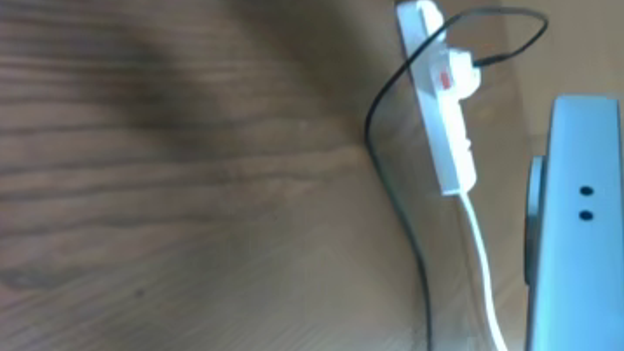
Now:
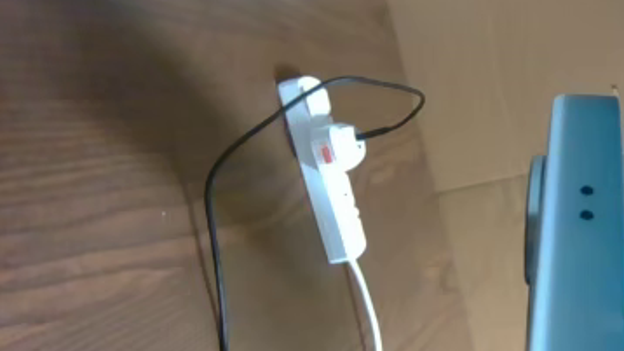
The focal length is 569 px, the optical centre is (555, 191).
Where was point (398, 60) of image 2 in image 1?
out of view
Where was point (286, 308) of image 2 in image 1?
[407, 234]
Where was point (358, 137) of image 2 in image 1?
[474, 64]
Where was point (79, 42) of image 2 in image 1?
out of view
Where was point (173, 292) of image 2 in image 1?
[314, 206]
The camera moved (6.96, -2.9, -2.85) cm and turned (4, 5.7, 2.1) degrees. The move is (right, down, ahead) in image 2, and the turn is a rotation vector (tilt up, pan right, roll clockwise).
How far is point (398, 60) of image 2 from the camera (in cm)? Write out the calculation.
Match in image 1: out of view, so can't triangulate
Estimated depth ≈ 102.7 cm
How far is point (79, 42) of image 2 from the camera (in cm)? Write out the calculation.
Match in image 1: out of view, so can't triangulate
Estimated depth ≈ 37.5 cm
